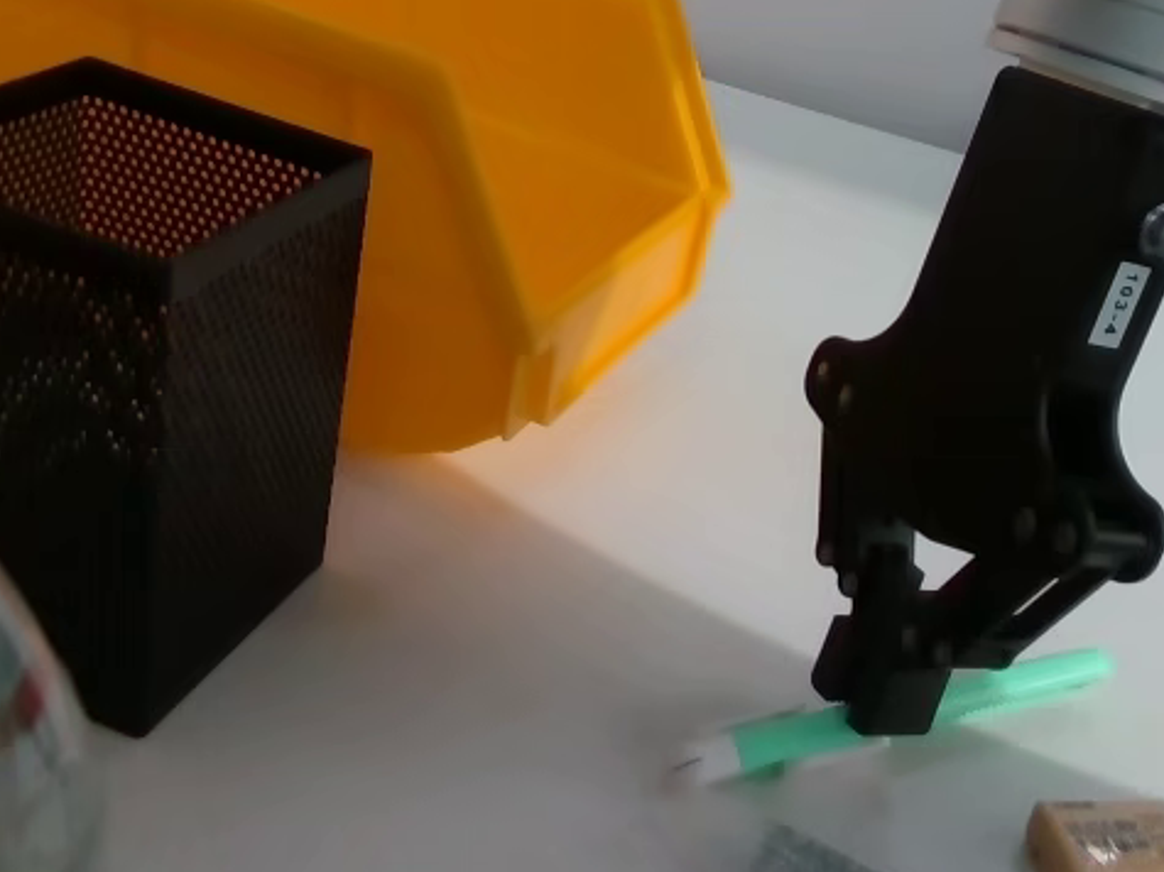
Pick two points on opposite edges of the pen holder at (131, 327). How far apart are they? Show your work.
Physical span ~ 13.0 cm
Edges: (79, 690), (154, 82)
Span in the image = sqrt((154 - 79)**2 + (690 - 82)**2) = 613 px
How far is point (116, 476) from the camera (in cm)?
27.9
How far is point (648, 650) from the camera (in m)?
0.366
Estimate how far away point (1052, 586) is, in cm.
30.5
